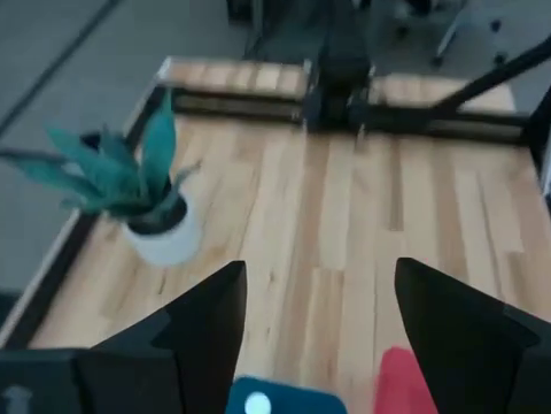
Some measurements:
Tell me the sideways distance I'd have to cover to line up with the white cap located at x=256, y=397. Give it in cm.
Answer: Roughly 4.0 cm to the left.
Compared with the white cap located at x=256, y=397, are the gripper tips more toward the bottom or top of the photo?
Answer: The gripper tips are closer to the top edge than the white cap located at x=256, y=397.
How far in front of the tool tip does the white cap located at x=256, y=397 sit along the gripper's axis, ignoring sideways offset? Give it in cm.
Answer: About 20.1 cm, forward only.
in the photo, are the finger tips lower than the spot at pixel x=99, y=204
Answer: Yes.
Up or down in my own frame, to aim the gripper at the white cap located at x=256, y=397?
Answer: Shift down.
